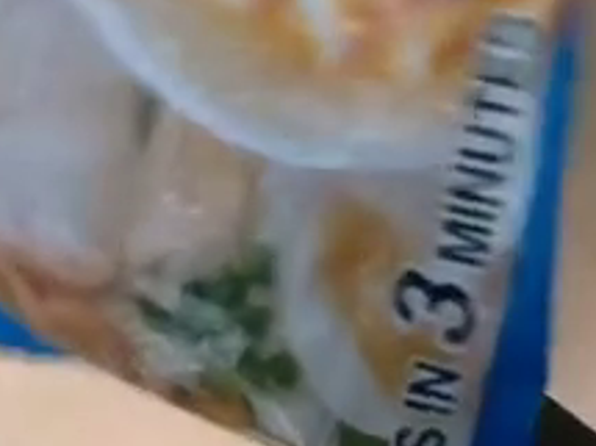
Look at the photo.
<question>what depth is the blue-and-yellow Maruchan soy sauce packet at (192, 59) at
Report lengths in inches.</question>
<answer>3.1 inches</answer>
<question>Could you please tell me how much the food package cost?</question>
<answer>I can't tell the price of the package from this photo.</answer>
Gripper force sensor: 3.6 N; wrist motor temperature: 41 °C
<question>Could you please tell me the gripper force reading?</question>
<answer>3.6 N</answer>
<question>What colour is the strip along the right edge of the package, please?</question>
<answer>It is blue.</answer>
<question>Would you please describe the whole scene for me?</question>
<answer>This is a blurry close-up of a printed food package that fills most of the view. Its artwork shows food with some green garnish, and dark lettering runs up its right side. A pale beige surface is visible around it, with a small dark area in the bottom right corner.</answer>
